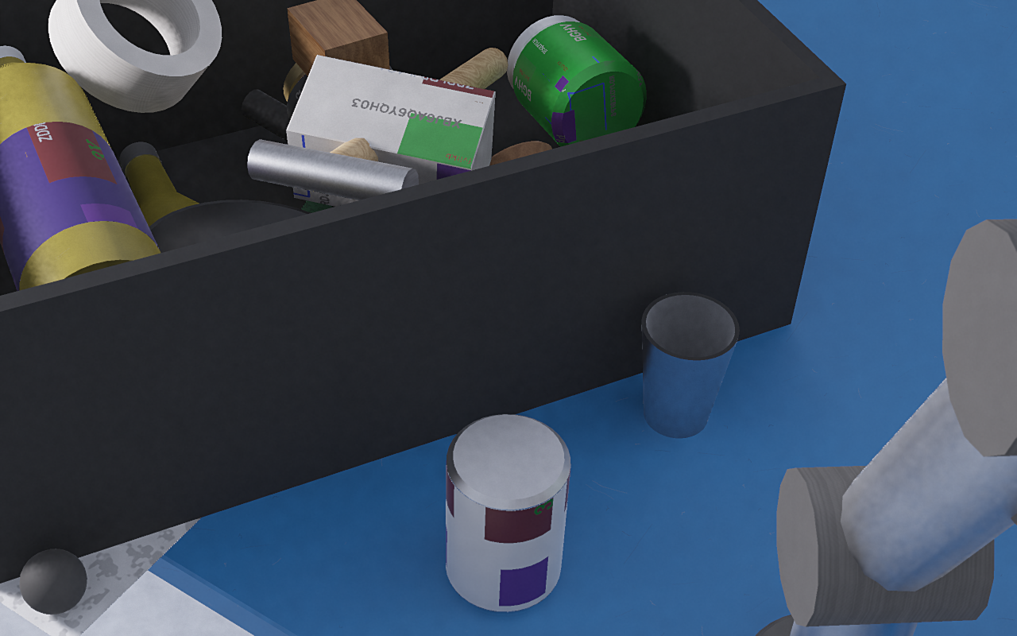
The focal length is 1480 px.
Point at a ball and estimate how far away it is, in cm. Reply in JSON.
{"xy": [53, 581], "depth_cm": 89.0}
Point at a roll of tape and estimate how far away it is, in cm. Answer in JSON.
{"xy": [129, 64], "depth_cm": 100.9}
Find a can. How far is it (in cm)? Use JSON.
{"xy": [505, 511], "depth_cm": 85.4}
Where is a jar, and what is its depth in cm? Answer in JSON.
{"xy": [574, 81], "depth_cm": 110.4}
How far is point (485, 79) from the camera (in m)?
1.14
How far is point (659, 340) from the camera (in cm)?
103.2
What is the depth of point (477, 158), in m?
0.99
